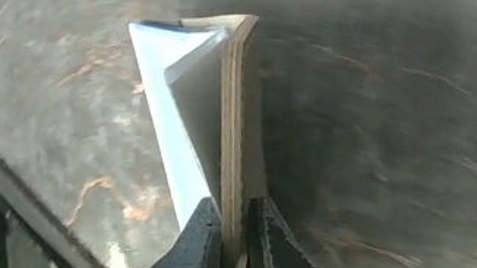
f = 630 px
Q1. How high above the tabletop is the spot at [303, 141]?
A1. 0.0 inches

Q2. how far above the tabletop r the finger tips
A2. 2.5 inches

